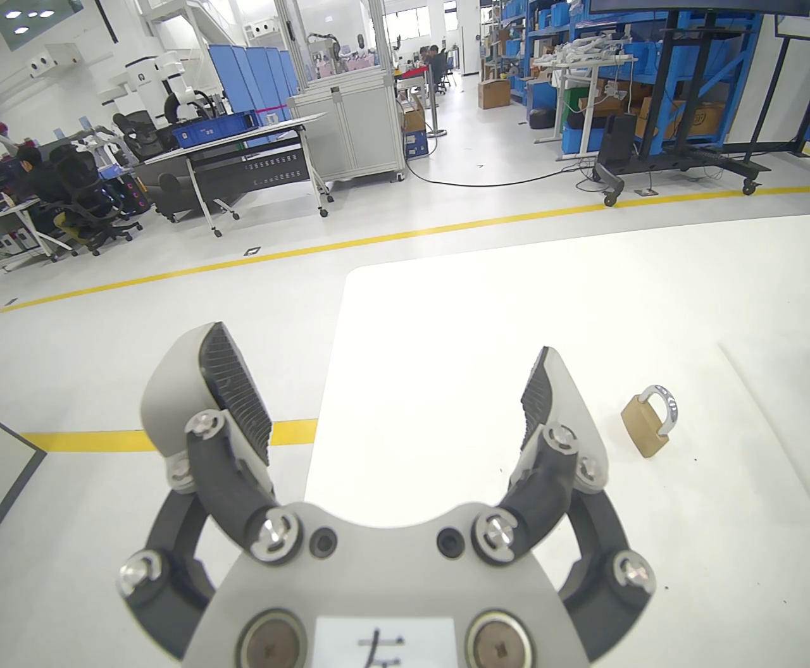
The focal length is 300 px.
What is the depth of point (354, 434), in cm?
31.7
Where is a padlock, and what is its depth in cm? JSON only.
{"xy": [647, 423], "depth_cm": 24.4}
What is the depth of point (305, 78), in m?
2.600
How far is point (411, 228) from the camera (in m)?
2.249
